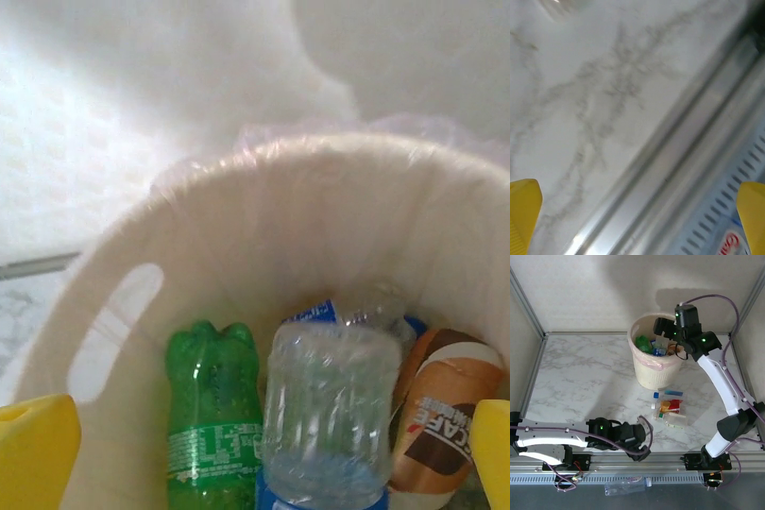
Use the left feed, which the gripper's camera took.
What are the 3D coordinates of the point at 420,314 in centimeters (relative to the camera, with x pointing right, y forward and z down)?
(12.7, 31.4, 4.6)

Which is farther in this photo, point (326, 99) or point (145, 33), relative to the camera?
point (326, 99)

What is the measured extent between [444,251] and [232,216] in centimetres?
12.8

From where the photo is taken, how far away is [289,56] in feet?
1.264

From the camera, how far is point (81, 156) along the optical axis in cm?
51.9

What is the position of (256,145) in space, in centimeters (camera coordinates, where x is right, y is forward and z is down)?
(0.1, 22.5, -5.8)

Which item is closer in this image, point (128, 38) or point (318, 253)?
point (318, 253)

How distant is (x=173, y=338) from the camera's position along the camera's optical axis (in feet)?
0.940

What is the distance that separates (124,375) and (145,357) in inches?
0.70

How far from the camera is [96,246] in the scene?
0.231 meters

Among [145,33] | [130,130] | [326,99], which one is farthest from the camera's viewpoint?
[130,130]

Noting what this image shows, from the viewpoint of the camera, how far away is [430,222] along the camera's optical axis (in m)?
0.227

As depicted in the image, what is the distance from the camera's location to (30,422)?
0.079m

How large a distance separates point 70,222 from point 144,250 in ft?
1.504

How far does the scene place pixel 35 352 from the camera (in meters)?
0.213

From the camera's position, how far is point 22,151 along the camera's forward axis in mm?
517

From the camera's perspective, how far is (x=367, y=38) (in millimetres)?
364

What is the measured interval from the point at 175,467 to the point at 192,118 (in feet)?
1.141

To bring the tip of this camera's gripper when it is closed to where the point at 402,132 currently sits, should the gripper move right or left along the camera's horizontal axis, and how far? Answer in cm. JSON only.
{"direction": "right", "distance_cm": 6.5}

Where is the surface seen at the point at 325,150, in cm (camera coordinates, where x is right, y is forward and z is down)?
(3.7, 21.7, -5.4)

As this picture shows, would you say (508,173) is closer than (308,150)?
Yes

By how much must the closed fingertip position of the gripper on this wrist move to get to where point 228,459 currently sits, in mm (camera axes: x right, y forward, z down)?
(-19, 137, 76)

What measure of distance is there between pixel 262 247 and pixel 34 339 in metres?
0.145

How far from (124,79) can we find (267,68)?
14.3cm

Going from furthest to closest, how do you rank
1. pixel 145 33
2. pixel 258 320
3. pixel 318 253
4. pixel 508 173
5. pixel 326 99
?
pixel 326 99
pixel 145 33
pixel 258 320
pixel 318 253
pixel 508 173

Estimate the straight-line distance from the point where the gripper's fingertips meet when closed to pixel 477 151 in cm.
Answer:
14.7

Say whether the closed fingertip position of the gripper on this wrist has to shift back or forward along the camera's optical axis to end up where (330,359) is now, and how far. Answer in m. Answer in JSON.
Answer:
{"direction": "forward", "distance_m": 0.108}
